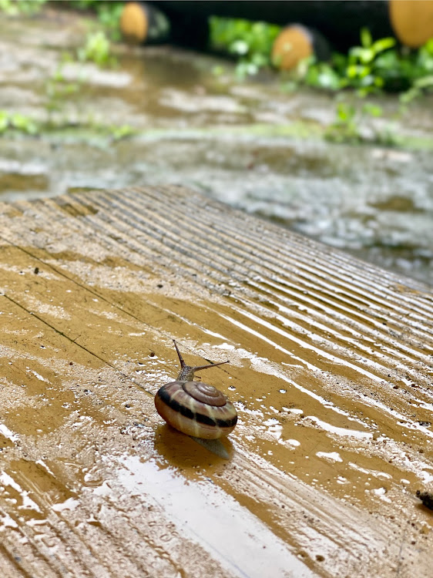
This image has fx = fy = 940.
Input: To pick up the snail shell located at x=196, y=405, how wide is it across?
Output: Roughly 2.5 centimeters.
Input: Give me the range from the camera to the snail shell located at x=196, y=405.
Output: Roughly 27.8 centimeters.
